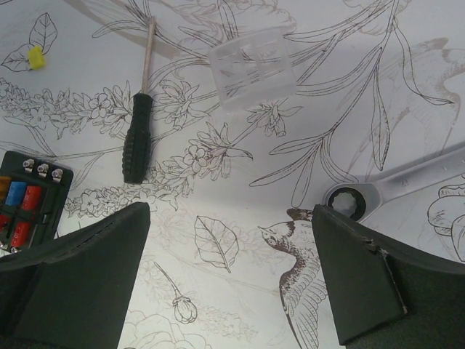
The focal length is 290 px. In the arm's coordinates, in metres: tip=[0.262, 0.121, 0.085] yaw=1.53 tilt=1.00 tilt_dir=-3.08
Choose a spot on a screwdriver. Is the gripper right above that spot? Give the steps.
Screwdriver: at (138, 143)
Spot straight below the gripper: (243, 209)
Error right in the image: about -0.081 m
Error up in the image: about 0.053 m
Image right, in the arm's axes = (cos(yaw), sin(yaw)) = (cos(1.53), sin(1.53)) = (0.041, 0.999)
Image up, in the arm's axes = (-sin(yaw), cos(yaw)) = (-0.999, 0.041)
Move = error right * image right + error up * image up = -0.081 * (0.041, 0.999) + 0.053 * (-0.999, 0.041) = (-0.056, -0.079) m
Target = tip + move = (0.262, 0.121) + (-0.056, -0.079) = (0.206, 0.042) m
Length of the move = sqrt((-0.056)^2 + (-0.079)^2) = 0.097 m
Lined up (within 0.02 m)? 0.097 >= 0.02, so no
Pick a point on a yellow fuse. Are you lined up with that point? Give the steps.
Yellow fuse: at (34, 54)
Spot straight below the gripper: (243, 209)
Error right in the image: about -0.195 m
Error up in the image: about 0.143 m
Image right, in the arm's axes = (cos(yaw), sin(yaw)) = (cos(1.53), sin(1.53)) = (0.041, 0.999)
Image up, in the arm's axes = (-sin(yaw), cos(yaw)) = (-0.999, 0.041)
Move = error right * image right + error up * image up = -0.195 * (0.041, 0.999) + 0.143 * (-0.999, 0.041) = (-0.151, -0.189) m
Target = tip + move = (0.262, 0.121) + (-0.151, -0.189) = (0.111, -0.068) m
Length of the move = sqrt((-0.151)^2 + (-0.189)^2) = 0.242 m
Lined up (within 0.02 m)? 0.242 >= 0.02, so no
